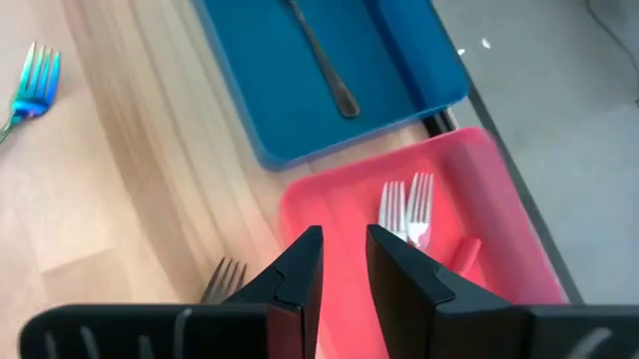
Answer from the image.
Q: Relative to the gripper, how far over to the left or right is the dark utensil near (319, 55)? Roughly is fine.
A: left: 1 cm
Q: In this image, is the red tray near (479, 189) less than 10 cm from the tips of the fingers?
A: nope
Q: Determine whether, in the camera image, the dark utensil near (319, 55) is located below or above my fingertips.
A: above
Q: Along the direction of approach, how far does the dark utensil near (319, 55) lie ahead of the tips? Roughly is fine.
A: 24 cm
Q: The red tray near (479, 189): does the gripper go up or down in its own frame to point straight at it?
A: down
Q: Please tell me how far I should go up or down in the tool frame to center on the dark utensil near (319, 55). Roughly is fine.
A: up: 6 cm
